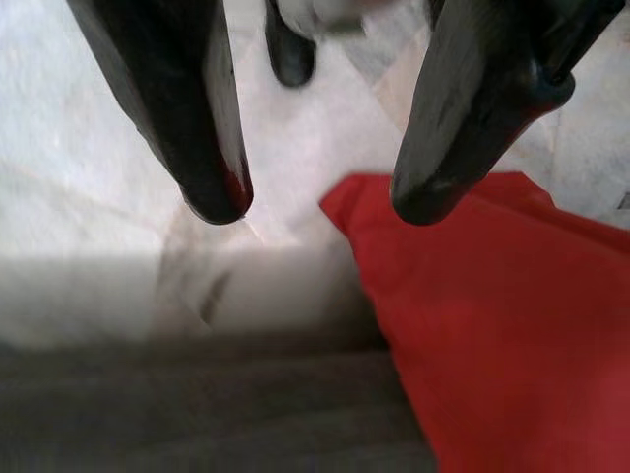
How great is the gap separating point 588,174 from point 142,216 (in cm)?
80.6

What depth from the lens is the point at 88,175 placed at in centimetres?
58.3

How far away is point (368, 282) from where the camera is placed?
47.2cm

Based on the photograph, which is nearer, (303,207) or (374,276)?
(374,276)

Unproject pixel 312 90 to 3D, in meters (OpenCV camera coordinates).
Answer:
(-0.010, -0.228, 0.607)

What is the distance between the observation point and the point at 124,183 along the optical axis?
594 mm

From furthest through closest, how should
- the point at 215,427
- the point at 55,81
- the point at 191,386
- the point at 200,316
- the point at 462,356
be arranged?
the point at 200,316, the point at 55,81, the point at 191,386, the point at 215,427, the point at 462,356

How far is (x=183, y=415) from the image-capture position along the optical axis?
340mm

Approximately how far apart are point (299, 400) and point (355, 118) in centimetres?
44.0

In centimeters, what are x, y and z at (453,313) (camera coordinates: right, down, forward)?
(10.7, 6.2, 31.0)

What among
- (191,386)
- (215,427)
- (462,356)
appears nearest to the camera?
(462,356)

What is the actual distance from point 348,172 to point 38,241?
1.623 ft

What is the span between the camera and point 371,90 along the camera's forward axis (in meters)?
0.621

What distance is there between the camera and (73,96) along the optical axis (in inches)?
21.98

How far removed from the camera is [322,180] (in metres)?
0.638

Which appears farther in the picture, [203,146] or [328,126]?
[328,126]

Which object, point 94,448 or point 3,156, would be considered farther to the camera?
point 3,156

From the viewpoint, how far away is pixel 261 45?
585 mm

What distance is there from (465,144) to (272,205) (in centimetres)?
58.0

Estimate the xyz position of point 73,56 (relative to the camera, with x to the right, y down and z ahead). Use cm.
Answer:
(-35.1, -25.7, 54.9)

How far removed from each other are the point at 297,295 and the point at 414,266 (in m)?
0.324

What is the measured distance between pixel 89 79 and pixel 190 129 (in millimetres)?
622

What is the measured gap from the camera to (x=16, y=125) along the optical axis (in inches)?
21.78
